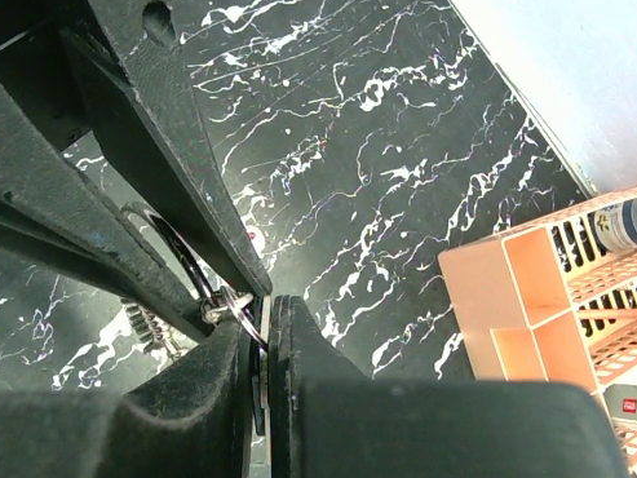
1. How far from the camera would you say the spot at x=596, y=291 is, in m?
around 0.517 meters
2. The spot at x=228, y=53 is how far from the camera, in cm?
around 46.4 centimeters
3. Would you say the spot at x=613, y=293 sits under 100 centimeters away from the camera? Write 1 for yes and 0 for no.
1
